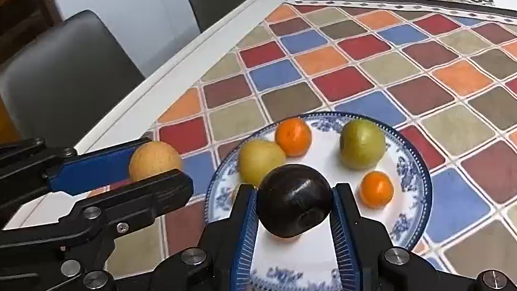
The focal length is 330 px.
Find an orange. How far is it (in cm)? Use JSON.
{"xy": [293, 136], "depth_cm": 34.0}
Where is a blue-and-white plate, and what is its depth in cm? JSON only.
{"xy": [299, 267], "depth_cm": 25.1}
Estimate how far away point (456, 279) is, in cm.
7.2
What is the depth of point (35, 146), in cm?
13.2
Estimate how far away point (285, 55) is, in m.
0.542
